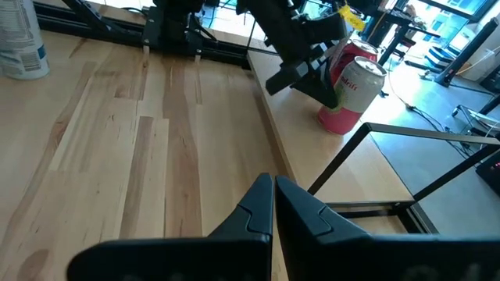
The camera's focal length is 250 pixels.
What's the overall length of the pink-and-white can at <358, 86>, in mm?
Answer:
Somewhere around 130 mm.
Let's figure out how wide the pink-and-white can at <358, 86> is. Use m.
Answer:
0.06 m, roughly.
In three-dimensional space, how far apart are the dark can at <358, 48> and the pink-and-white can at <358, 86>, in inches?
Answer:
I'd say 4 in.
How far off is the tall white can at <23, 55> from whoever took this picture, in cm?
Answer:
I'd say 35 cm.
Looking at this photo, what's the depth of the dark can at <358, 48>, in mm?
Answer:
Estimated at 436 mm.
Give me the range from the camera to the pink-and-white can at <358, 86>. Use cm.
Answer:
38 cm or so.
